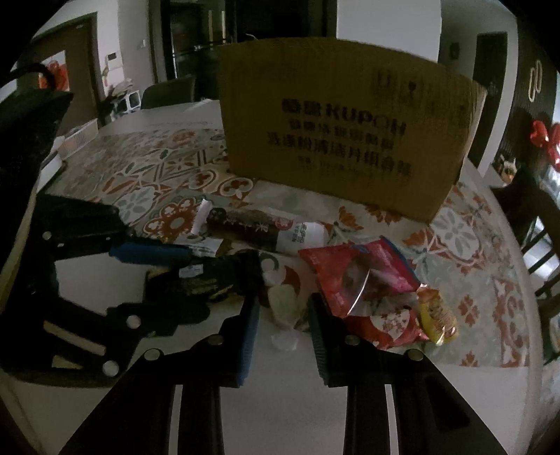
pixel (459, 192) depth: 0.235 m
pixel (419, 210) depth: 0.178 m
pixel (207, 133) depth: 0.355 m
